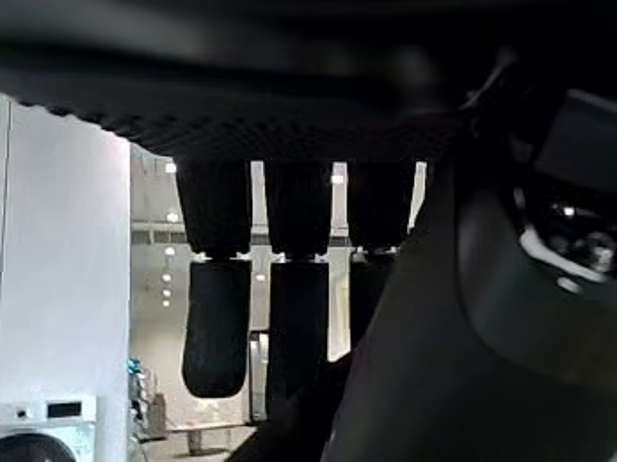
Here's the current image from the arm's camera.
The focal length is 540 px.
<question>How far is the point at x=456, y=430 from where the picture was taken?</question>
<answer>Estimated at 6.2cm.</answer>
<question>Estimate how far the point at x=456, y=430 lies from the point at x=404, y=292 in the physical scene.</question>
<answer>My estimate is 1.8cm.</answer>
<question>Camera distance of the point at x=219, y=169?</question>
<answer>13.0cm.</answer>
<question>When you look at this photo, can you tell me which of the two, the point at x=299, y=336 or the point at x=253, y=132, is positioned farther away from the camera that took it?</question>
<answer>The more distant is the point at x=299, y=336.</answer>
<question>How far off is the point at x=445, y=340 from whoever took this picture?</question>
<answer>Looks like 6.0cm.</answer>
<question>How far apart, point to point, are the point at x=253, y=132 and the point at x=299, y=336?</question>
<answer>Roughly 6.9cm in a straight line.</answer>
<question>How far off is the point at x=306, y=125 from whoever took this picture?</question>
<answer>7.2cm or so.</answer>
